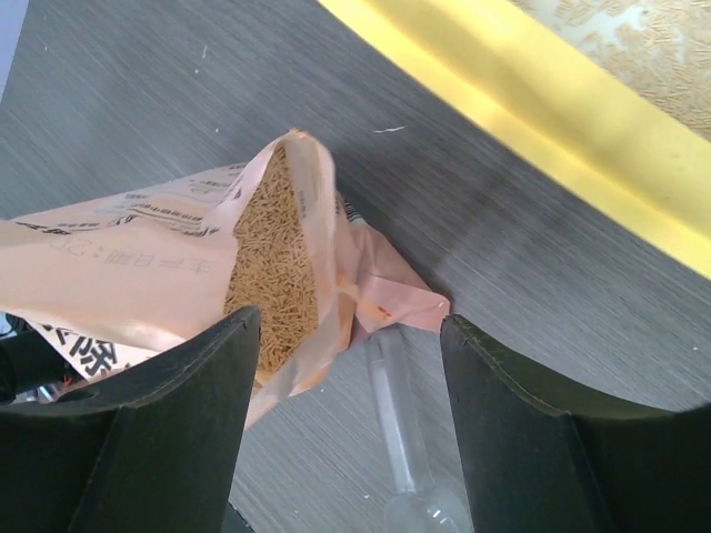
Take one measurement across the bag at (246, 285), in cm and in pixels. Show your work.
Actual span ≈ 20.0 cm
Edges: (54, 345), (387, 242)
Apparent span = √((387 − 54)² + (345 − 242)²) = 349 px
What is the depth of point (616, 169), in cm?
17.4
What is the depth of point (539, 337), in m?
0.287
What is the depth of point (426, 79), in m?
0.216
